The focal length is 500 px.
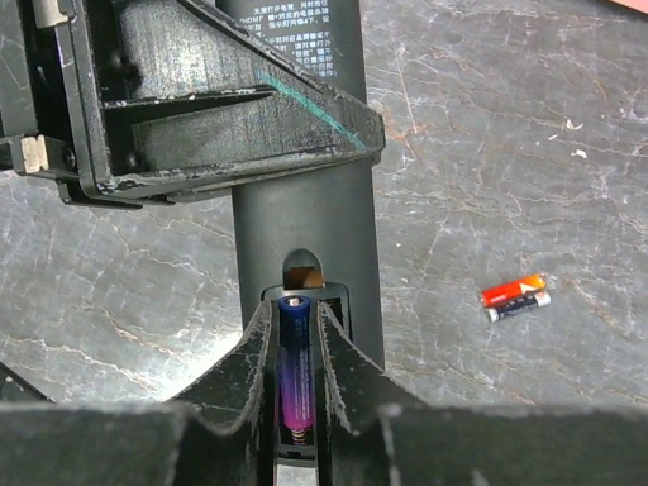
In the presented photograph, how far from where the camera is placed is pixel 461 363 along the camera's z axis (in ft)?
1.08

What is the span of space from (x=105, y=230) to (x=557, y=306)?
0.33 m

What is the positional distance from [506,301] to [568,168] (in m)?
0.12

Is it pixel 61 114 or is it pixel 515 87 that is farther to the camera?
pixel 515 87

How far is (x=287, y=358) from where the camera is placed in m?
0.14

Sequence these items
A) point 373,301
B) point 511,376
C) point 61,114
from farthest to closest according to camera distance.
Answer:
1. point 511,376
2. point 373,301
3. point 61,114

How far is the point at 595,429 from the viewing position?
0.110 feet

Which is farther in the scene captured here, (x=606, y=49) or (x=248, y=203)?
(x=606, y=49)

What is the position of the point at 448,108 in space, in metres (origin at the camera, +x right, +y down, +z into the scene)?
(0.097, -0.105, 0.393)

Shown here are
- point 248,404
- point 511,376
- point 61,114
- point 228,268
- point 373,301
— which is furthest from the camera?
point 228,268

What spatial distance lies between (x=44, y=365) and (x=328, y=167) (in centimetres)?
28.8

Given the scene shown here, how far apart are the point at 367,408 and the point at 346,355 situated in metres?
0.03

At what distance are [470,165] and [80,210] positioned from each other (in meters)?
0.30

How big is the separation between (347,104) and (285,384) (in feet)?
0.27

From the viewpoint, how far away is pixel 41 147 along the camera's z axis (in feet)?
0.42

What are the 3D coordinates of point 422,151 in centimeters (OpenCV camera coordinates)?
(7.4, -6.9, 38.1)

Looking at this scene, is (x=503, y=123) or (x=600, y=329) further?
(x=503, y=123)

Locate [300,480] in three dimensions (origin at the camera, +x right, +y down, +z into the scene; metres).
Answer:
(-0.015, 0.149, 0.306)

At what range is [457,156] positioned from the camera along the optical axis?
1.243 ft

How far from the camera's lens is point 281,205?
0.15m

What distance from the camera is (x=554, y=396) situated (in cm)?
32.0

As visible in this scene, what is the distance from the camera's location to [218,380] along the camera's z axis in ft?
0.29

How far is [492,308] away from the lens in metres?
0.33
